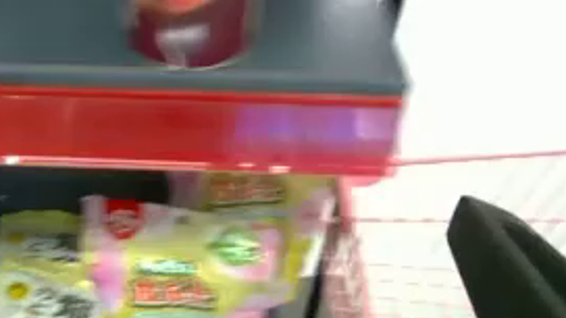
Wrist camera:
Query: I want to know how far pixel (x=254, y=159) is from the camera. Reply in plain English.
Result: The distance between the lens and pixel (x=254, y=159) is 13.8 inches.
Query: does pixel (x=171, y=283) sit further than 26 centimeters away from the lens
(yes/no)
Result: Yes.
